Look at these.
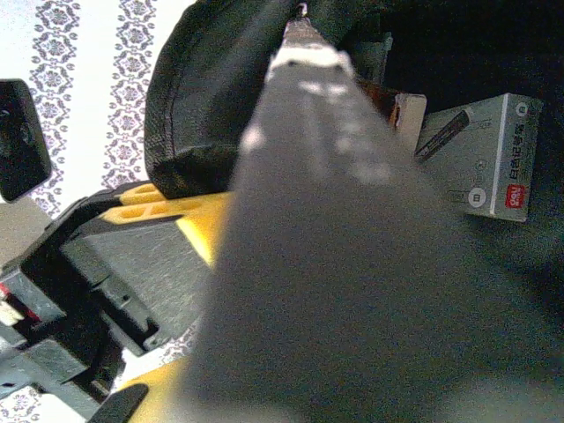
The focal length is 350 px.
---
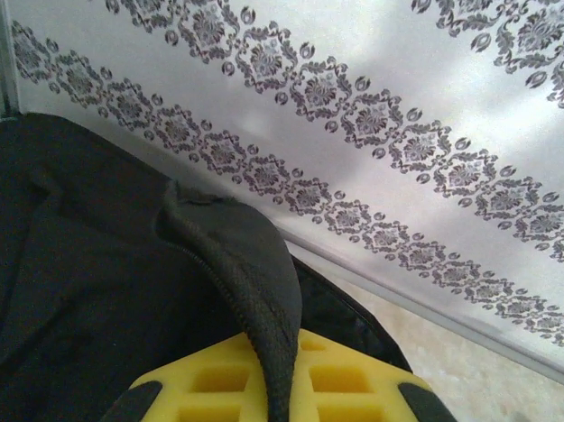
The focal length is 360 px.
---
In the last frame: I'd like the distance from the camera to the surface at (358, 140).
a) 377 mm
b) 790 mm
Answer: a
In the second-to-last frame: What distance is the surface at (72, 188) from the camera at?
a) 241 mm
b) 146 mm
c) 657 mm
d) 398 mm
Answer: c
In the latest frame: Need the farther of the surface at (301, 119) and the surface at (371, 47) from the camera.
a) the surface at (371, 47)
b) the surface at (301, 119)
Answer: b
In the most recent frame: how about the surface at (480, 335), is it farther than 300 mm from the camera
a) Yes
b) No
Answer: a
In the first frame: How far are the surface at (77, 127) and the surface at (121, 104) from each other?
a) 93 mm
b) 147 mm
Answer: a
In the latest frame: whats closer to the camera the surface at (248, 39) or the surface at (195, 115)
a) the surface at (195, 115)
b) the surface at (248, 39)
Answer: b
